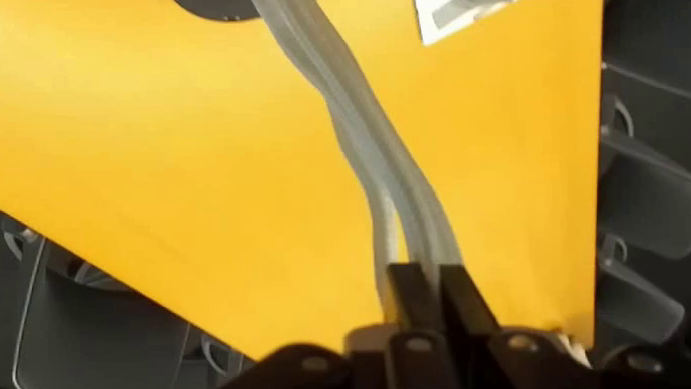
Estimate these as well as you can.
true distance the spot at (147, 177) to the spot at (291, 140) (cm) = 23.1
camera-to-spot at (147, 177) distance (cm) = 108.9
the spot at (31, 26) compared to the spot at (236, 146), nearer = spot at (31, 26)
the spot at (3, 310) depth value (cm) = 290.1
